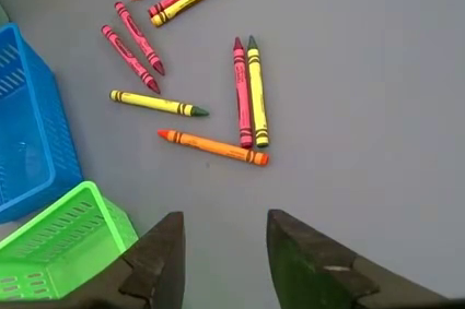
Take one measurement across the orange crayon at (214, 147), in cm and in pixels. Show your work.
Real size ≈ 9.1 cm
Endpoints: (157, 132), (267, 161)
Size in pixels = √((267 - 157)² + (161 - 132)²) = 114 px
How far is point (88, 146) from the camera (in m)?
0.314
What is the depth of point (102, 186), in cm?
30.1
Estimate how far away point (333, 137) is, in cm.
25.0
